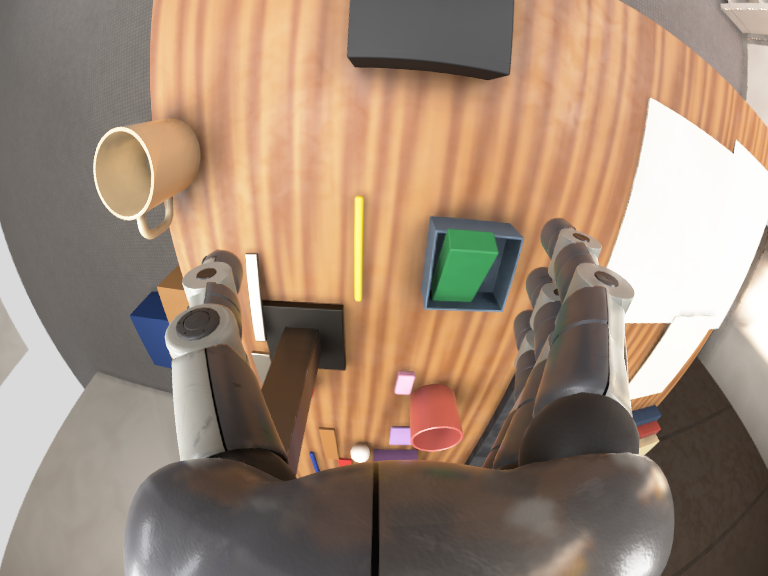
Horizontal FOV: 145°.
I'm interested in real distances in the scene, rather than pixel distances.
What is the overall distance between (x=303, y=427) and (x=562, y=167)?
1.419 ft

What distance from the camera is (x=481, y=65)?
0.649ft

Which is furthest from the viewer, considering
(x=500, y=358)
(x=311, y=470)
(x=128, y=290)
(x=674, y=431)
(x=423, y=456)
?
(x=128, y=290)

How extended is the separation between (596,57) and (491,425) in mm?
648

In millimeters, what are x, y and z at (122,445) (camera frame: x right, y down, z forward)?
(-1827, 1100, 1348)

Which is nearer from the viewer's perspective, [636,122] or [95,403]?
[636,122]

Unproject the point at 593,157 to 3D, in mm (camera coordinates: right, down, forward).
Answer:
(257, -160, 285)

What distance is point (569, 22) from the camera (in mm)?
198

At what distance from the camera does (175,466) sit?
3.7cm

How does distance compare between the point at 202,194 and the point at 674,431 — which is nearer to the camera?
the point at 202,194

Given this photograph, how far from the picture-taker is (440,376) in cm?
48.6

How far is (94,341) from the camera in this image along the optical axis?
5.197 ft

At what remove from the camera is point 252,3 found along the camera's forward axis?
0.198m

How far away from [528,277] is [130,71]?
155.7cm

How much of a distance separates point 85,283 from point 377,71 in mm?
2205

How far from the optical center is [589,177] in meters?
0.300

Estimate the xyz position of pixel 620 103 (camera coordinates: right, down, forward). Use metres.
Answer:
(0.290, -0.226, 0.242)

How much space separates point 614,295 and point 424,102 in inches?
10.83

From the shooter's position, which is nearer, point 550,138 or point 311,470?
point 550,138

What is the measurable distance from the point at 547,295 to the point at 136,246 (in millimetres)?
1697

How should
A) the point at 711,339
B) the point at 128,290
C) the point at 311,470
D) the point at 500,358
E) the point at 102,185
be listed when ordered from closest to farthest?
1. the point at 102,185
2. the point at 500,358
3. the point at 311,470
4. the point at 128,290
5. the point at 711,339

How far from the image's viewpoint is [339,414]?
552mm

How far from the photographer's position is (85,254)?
1176 millimetres
